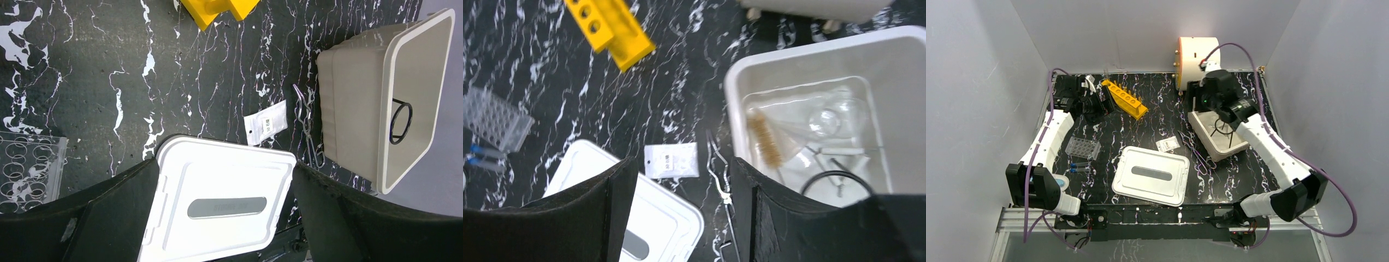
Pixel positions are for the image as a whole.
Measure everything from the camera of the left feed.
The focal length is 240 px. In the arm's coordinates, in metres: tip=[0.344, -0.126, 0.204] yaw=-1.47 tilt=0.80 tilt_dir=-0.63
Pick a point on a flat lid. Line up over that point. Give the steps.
Flat lid: at (218, 205)
Spot straight below the gripper: (140, 109)
Error right in the image ≈ 0.103 m
Error up in the image ≈ -0.171 m
Image right, in the arm's axes = (cos(yaw), sin(yaw)) = (cos(-1.47), sin(-1.47)) = (0.101, -0.995)
Image up, in the arm's axes = (-sin(yaw), cos(yaw)) = (0.995, 0.101)
Move = error right × image right + error up × image up = 0.103 × (0.101, -0.995) + (-0.171) × (0.995, 0.101) = (-0.160, -0.120) m
New position = tip + move = (0.344, -0.126) + (-0.160, -0.120) = (0.184, -0.246) m
Length of the move = √((-0.160)² + (-0.120)²) = 0.200 m
Lined up before the move (within 0.02 m)? 0.200 ≥ 0.02, so no
